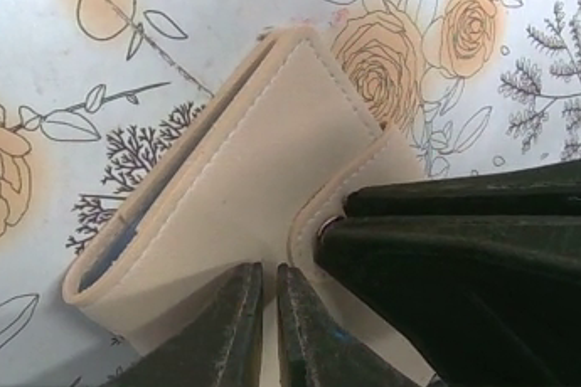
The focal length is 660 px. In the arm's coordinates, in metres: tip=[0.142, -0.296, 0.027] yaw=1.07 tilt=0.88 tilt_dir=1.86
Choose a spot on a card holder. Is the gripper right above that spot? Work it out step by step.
Card holder: pixel (285, 140)
Spot straight below the gripper: (267, 281)
Offset right in the picture ≈ 0.006 m
Offset up in the picture ≈ 0.032 m
Picture right, in the arm's axes = (cos(yaw), sin(yaw)) = (cos(1.07), sin(1.07)) = (0.480, 0.877)
Picture up, in the arm's axes = (-sin(yaw), cos(yaw)) = (-0.877, 0.480)
Move = offset right × picture right + offset up × picture up = 0.006 × (0.480, 0.877) + 0.032 × (-0.877, 0.480) = (-0.025, 0.021) m
Target = tip + move = (0.142, -0.296) + (-0.025, 0.021) = (0.117, -0.275) m
Distance to move = √((-0.025)² + 0.021²) = 0.033 m
Lined up (within 0.02 m)? 0.033 ≥ 0.02, so no
